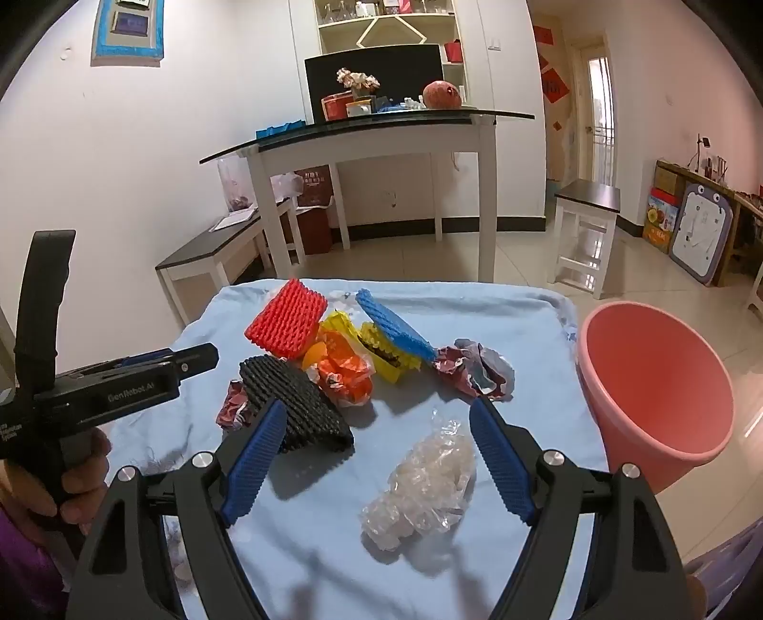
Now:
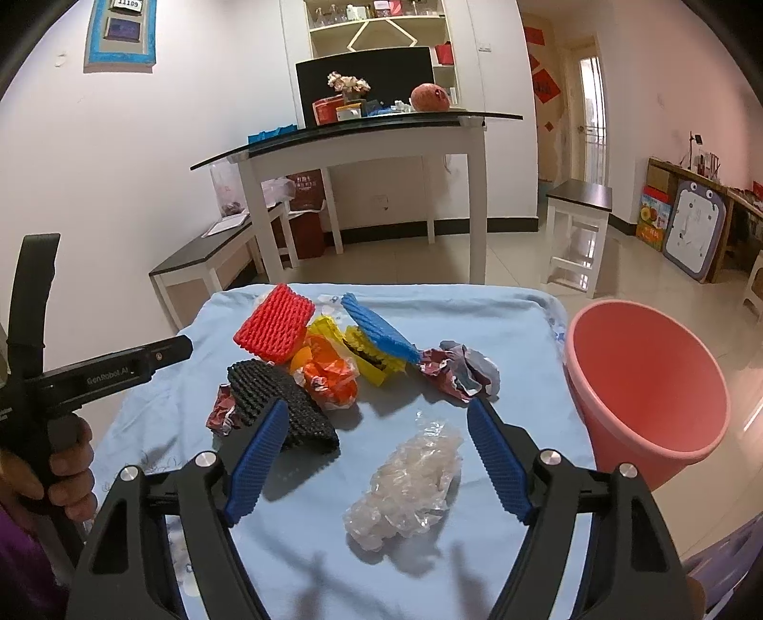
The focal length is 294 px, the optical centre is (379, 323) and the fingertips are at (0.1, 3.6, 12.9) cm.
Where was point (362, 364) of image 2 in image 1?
[377, 361]
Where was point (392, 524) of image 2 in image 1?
[411, 524]
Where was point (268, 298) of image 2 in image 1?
[280, 293]
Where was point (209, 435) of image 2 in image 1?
[218, 431]
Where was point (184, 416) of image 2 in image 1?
[192, 411]
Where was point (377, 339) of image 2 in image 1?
[394, 336]
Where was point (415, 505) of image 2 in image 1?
[434, 504]
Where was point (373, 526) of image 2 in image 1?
[391, 525]
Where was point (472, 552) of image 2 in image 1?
[472, 551]
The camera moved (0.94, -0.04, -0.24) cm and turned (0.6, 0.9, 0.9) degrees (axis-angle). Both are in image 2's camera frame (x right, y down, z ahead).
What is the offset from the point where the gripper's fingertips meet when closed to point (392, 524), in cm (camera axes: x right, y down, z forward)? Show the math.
Match in image 1: (411, 524)
Lens distortion: too large to triangulate
Depth by eye: about 12.7 cm
Right of the camera: about 0.7 cm
Down from the camera: about 10.5 cm
Offset = (right, down, depth) - fingertips = (0.7, 10.5, 12.7) - (0.1, 3.6, 12.9) = (0.6, 6.9, -0.2) cm
Between the fingers? no
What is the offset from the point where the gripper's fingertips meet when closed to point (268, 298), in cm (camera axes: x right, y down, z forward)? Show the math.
Match in image 1: (280, 293)
Lens distortion: small
Without the rotation = (280, 293) rotated by (-0.6, -0.9, -0.9) degrees = (274, 298)
Disparity in x = 274 - 268 = 6 px, too small to triangulate
Depth by eye: about 32.2 cm
Right of the camera: about -12.8 cm
Down from the camera: about -2.9 cm
Offset = (right, down, depth) - fingertips = (-12.8, -2.9, 32.2) - (0.1, 3.6, 12.9) = (-12.9, -6.5, 19.3) cm
Between the fingers? no
